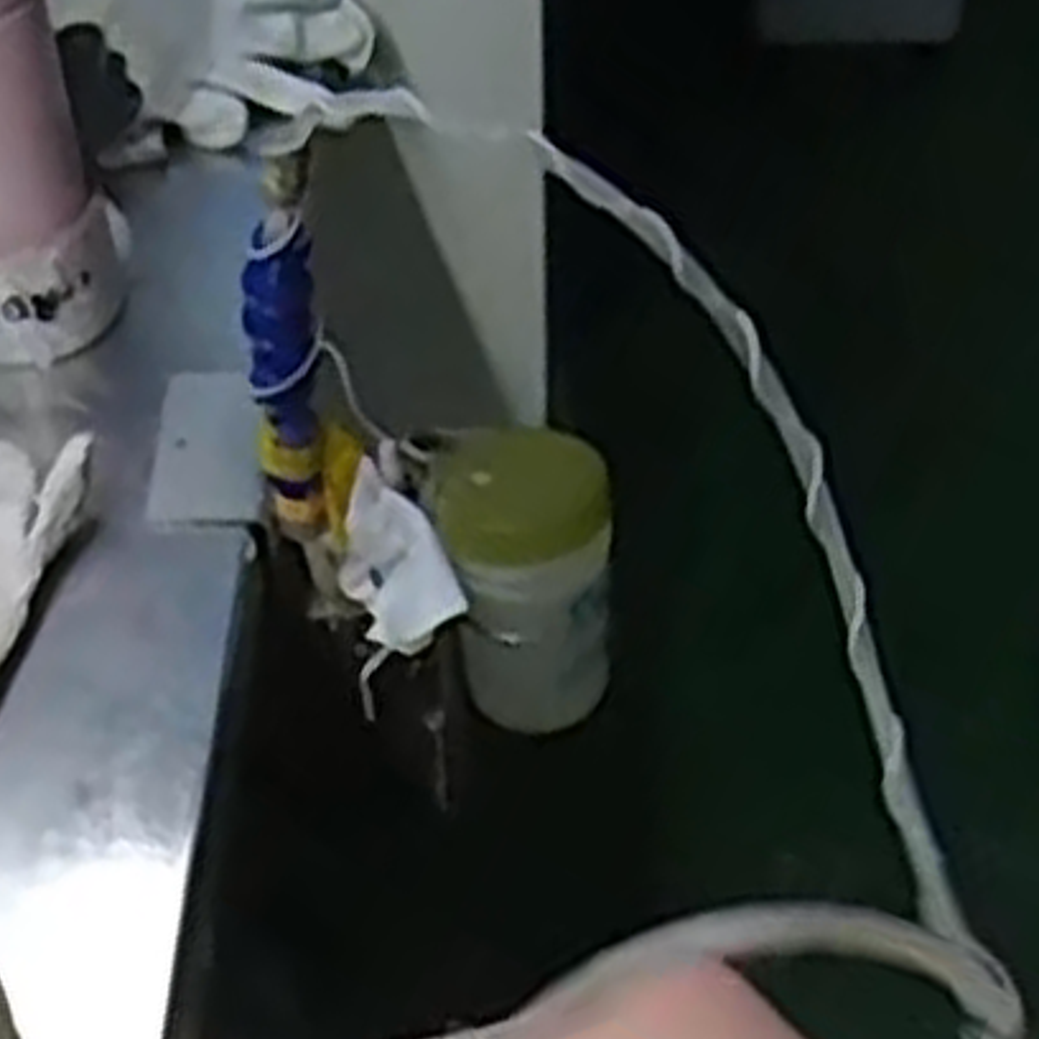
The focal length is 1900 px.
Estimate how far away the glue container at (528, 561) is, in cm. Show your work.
Opposite edges: (503, 427), (569, 729)
Actual size ≈ 14.0 cm
Apparent size = sqrt((569 - 503)^2 + (729 - 427)^2) = 309 px
Distance = focal length * actual size / apparent size = 1900 * 14.0 / 309 = 86.1 cm
